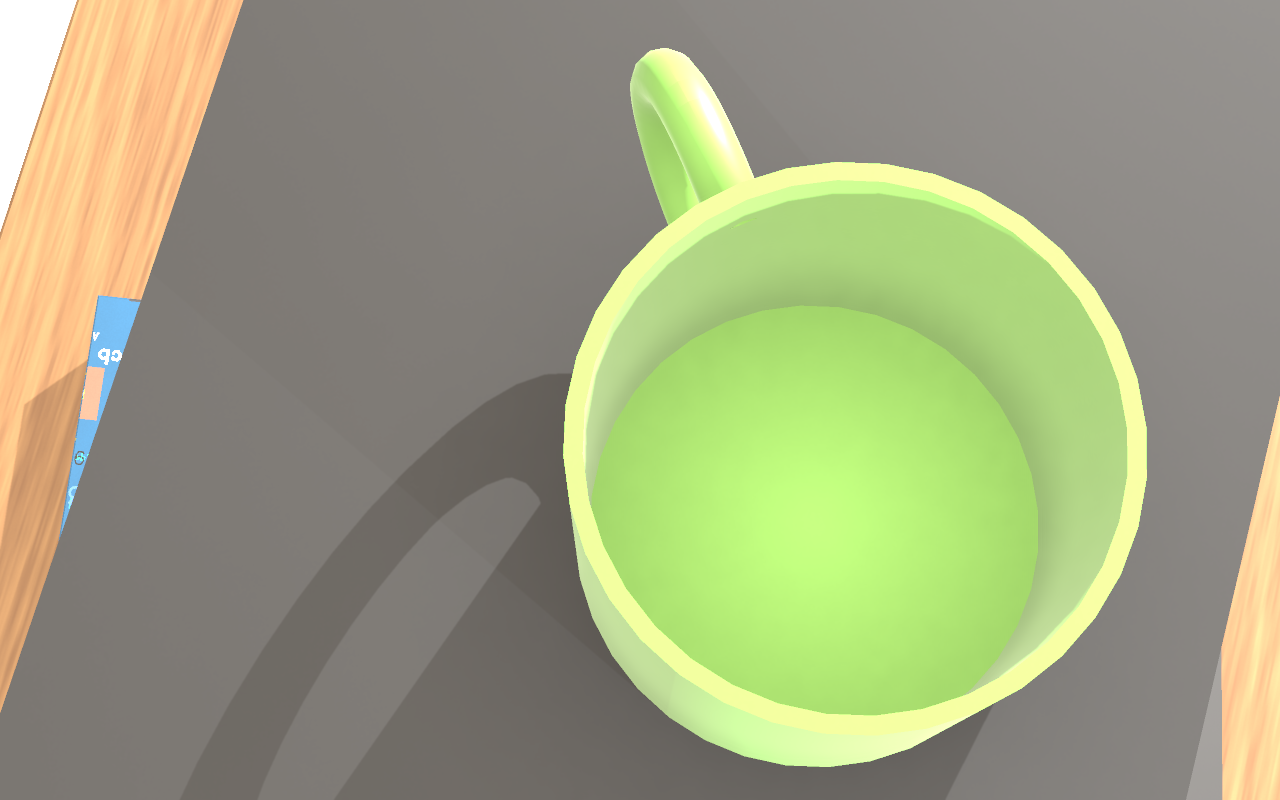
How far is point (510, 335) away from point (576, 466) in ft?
0.309

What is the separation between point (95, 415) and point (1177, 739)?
0.713 metres

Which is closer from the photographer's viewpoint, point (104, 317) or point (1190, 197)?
point (1190, 197)

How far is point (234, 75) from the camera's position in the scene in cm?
46.1

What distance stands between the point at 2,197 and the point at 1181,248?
146.9cm

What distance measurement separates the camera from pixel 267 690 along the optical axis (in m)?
0.435

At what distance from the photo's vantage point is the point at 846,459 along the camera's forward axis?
17.36 inches

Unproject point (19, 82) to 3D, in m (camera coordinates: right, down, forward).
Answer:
(-0.481, -0.246, 1.812)

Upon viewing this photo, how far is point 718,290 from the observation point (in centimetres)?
41.8

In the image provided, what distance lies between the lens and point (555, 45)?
0.462 metres

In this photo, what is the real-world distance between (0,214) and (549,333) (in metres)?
1.426

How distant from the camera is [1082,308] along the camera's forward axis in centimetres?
36.6

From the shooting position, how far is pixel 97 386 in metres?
1.058

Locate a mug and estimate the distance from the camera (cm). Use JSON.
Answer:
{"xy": [841, 446], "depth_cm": 44.2}

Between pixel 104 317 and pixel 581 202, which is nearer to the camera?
pixel 581 202

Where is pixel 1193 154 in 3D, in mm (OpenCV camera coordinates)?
(109, -48, 458)

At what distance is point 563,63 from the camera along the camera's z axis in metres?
0.462
